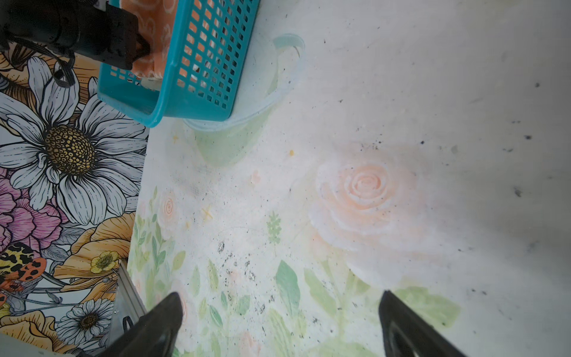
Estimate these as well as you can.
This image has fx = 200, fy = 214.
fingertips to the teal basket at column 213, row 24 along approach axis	21.3 cm.
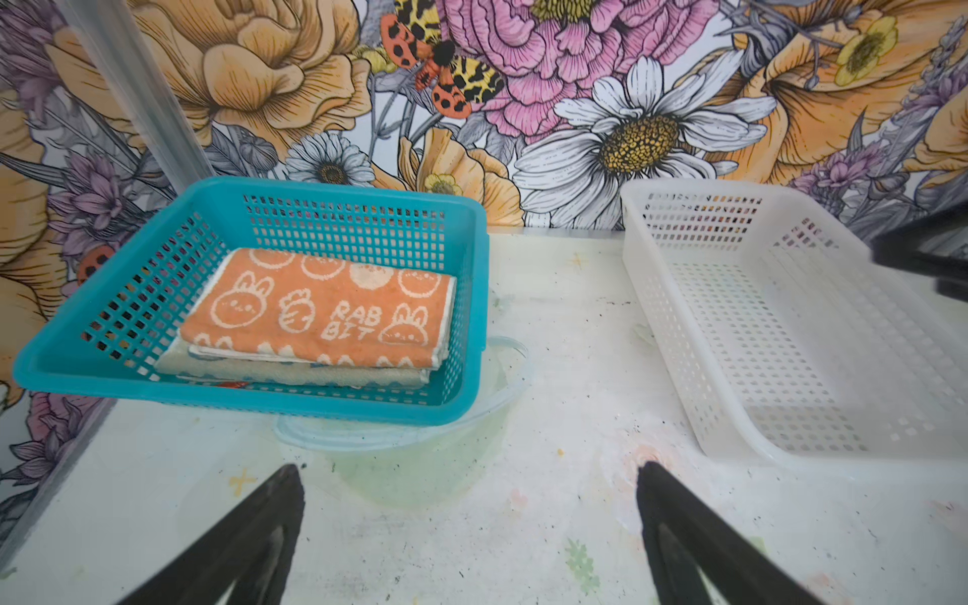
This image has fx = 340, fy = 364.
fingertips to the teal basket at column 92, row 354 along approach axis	18.0 cm.
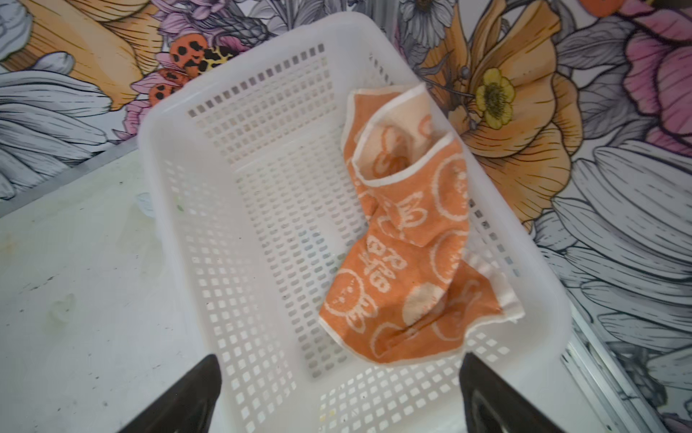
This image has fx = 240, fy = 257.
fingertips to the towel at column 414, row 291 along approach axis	13.5 cm.
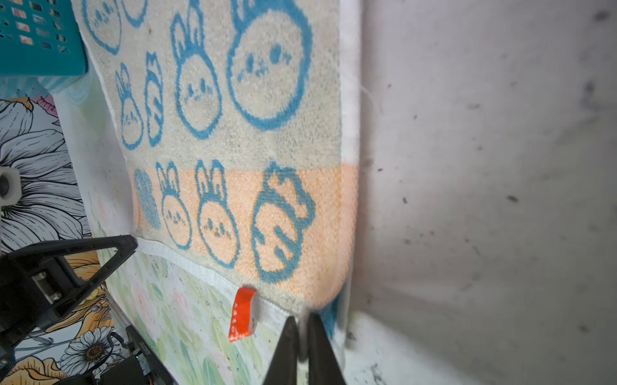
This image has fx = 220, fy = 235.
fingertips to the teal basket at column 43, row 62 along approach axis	20.9 cm.
